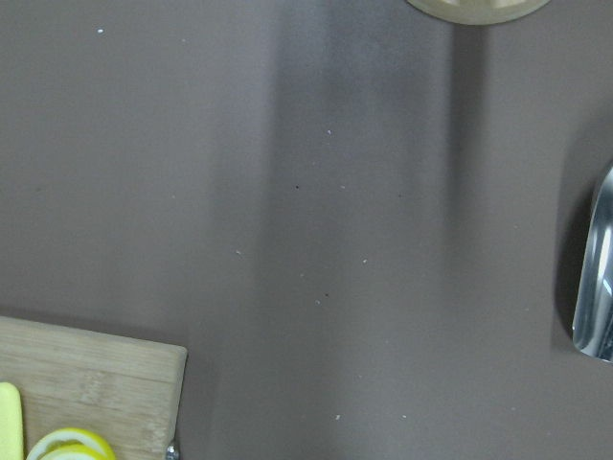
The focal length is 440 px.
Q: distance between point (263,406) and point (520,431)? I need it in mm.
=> Just about 169 mm.
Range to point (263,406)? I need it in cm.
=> Depth: 29.8 cm.
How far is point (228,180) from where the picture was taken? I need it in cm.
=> The camera is 31.0 cm from point (228,180).
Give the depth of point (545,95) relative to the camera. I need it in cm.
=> Roughly 30.2 cm from the viewpoint.
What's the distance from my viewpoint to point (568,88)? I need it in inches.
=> Its depth is about 11.8 in.
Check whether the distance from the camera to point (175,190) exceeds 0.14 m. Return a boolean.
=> true
